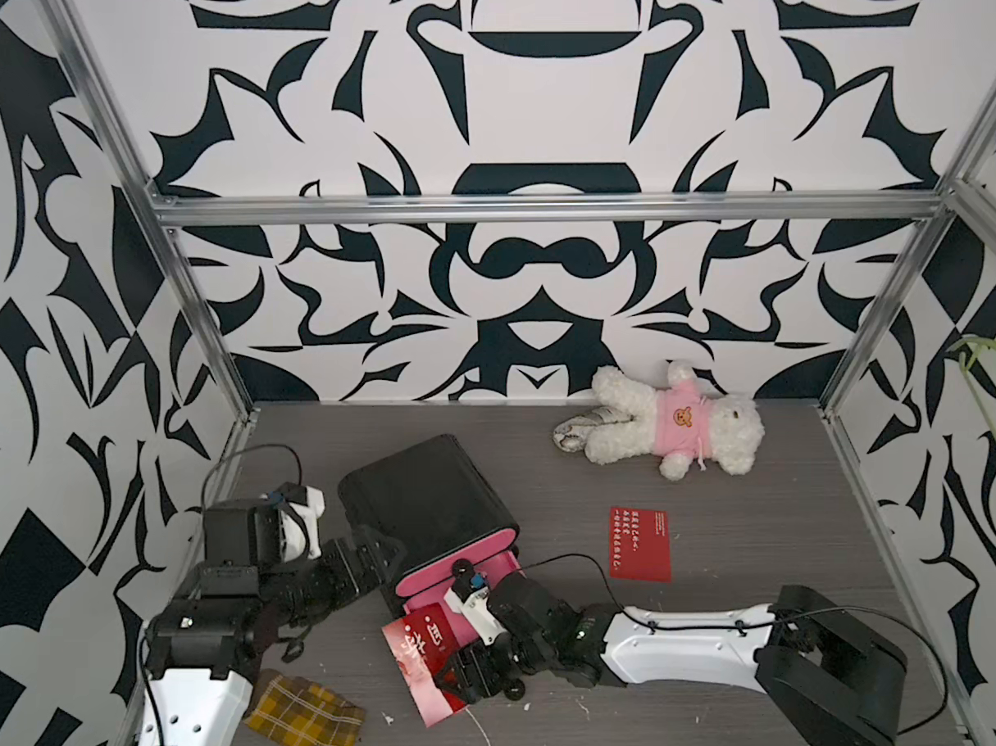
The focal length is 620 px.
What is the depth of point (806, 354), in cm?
118.7
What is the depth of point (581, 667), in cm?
64.6
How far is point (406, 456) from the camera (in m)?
0.91
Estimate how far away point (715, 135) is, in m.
0.88
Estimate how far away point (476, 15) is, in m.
0.76
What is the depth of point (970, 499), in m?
0.91
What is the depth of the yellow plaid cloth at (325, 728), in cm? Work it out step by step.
True size: about 9.3 cm
Opposite edges: (292, 721), (358, 735)
Size in pixels = sqrt((358 - 292)^2 + (735 - 721)^2) = 67 px
Depth = focal length * true size / size in pixels = 620 * 9.3 / 67 = 86.1 cm
